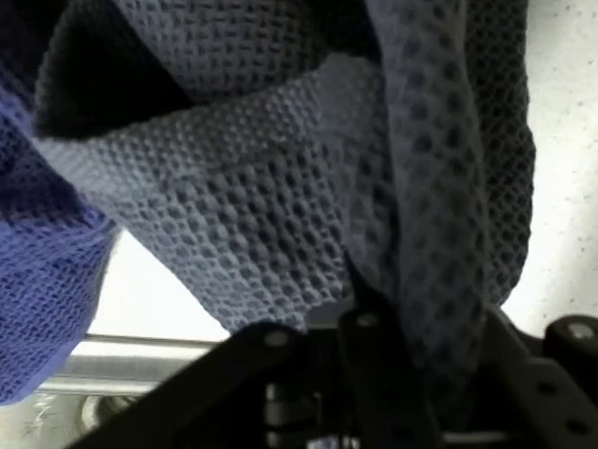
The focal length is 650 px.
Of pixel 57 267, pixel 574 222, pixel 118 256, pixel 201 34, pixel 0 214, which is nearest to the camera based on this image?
pixel 201 34

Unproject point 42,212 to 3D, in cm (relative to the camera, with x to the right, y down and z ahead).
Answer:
(-8.3, -0.4, 20.6)

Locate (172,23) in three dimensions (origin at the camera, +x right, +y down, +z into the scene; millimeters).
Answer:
(-31, -49, 155)

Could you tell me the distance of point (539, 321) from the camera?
15.00 inches

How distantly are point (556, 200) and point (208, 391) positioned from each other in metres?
0.272

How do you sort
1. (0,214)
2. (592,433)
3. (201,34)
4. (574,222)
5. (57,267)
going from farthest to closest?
(574,222), (57,267), (0,214), (201,34), (592,433)

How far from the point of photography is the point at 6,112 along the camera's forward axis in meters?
0.184

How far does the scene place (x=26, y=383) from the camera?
1.104 feet

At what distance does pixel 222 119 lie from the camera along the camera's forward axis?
0.486 ft

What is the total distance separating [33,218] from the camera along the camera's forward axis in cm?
20.5

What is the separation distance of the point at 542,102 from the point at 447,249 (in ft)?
0.691

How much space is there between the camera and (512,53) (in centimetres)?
16.9

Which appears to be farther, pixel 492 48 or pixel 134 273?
pixel 134 273

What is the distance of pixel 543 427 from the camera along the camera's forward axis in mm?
90

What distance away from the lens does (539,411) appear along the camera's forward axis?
0.307ft

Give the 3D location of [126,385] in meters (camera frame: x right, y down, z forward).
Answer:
(-0.097, 0.090, 0.358)

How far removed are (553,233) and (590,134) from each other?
0.188ft

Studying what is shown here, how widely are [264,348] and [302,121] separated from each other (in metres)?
0.056

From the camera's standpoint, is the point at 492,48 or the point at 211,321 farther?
the point at 211,321

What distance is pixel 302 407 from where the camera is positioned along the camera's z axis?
118 millimetres

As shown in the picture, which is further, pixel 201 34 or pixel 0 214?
pixel 0 214

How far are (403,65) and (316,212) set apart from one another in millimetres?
46
